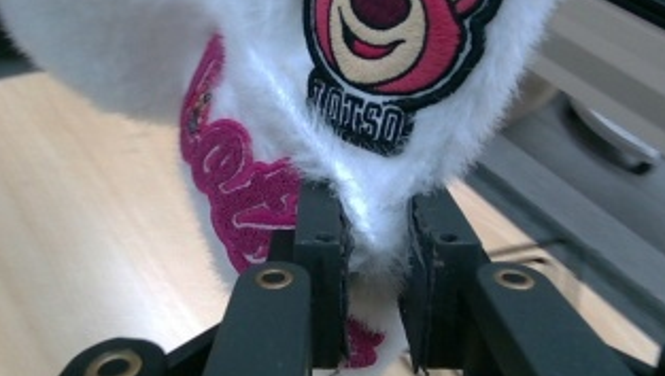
is the spot at column 137, row 158 nearer to camera compared to the spot at column 28, row 232
Answer yes or no.

No

is the spot at column 134, row 315 nearer to camera compared to the spot at column 319, row 60
Answer yes or no.

No

is the spot at column 9, row 190 nearer to camera compared to the spot at column 487, row 213
Answer yes or no.

Yes

If I'm looking through this camera, how far away is the spot at column 634, row 296? Use m. Digits only.

1.29

Now find how far the spot at column 28, row 232 is from the spot at column 319, row 60. Use m. Digits only.

0.39

